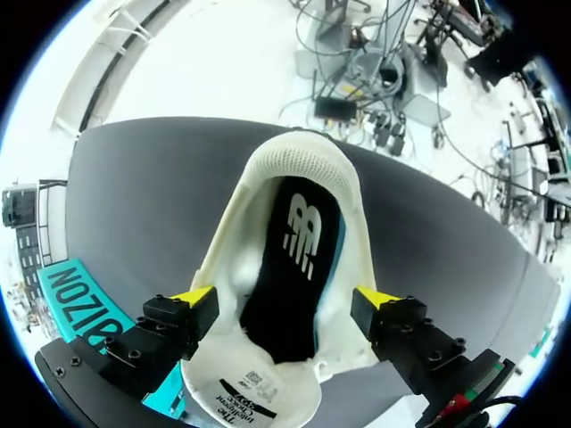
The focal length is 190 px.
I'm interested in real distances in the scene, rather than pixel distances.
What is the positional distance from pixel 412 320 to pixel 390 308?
1.2cm

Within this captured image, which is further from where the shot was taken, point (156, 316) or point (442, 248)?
point (442, 248)

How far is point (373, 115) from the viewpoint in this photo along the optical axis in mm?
727

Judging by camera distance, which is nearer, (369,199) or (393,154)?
(369,199)

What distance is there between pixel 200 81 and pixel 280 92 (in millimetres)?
632

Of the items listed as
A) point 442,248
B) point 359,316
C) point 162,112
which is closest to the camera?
point 359,316

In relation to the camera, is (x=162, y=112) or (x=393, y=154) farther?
(x=162, y=112)

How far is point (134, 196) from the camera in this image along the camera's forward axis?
8.10 inches

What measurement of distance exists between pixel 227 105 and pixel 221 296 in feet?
3.79

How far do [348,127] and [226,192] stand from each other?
0.78m

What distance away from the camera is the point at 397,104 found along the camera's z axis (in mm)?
697

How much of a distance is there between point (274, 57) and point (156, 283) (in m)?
1.33

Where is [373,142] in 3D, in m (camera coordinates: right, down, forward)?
(0.399, -0.352, 0.750)

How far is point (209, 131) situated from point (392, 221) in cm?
22.2

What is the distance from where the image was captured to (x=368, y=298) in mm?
80

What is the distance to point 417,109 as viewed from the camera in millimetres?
623

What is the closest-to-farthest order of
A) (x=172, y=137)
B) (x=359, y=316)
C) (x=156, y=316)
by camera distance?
(x=156, y=316) < (x=359, y=316) < (x=172, y=137)

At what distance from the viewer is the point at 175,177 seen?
7.67 inches

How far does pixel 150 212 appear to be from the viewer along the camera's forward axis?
7.99 inches

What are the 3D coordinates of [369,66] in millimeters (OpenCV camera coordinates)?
(408, -745, 626)

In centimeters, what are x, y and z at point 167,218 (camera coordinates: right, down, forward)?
(-14.7, 0.0, 20.0)

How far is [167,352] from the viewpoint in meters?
0.04

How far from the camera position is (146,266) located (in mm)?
210
